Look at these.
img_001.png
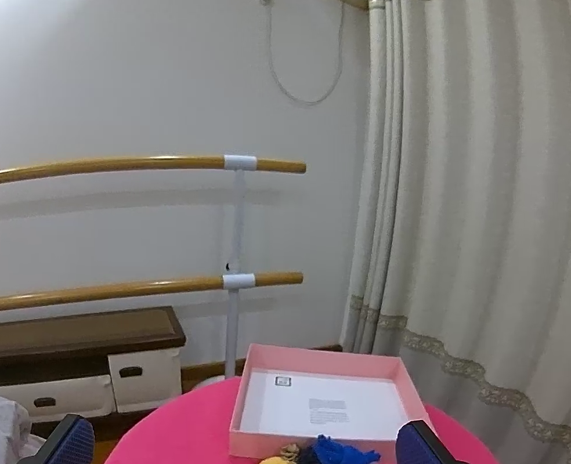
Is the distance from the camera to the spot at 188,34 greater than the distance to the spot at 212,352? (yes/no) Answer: No.
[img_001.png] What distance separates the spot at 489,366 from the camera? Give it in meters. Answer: Roughly 1.29 meters.
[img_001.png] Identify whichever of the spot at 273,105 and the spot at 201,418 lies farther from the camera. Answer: The spot at 273,105.
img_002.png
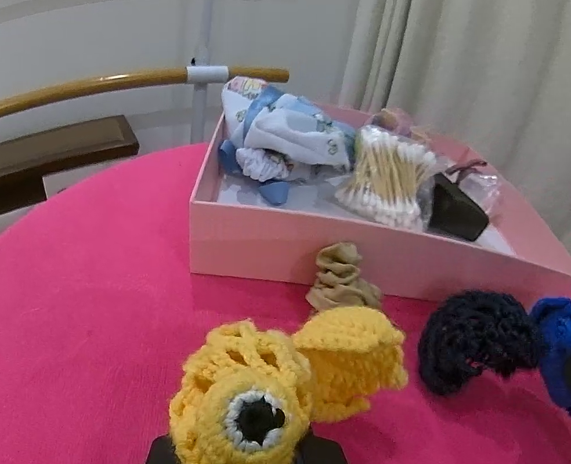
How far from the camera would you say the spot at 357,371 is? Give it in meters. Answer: Roughly 0.11 meters.
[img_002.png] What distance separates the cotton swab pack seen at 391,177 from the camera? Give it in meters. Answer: Roughly 0.24 meters.
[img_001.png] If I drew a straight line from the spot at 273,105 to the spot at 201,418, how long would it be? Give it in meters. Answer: Roughly 1.54 meters.
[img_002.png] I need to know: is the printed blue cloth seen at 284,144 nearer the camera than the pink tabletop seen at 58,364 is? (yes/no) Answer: No.
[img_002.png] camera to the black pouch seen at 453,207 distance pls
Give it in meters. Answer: Roughly 0.26 meters.
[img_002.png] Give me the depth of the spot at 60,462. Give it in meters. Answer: Roughly 0.10 meters.
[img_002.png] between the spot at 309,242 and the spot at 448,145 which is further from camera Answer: The spot at 448,145.
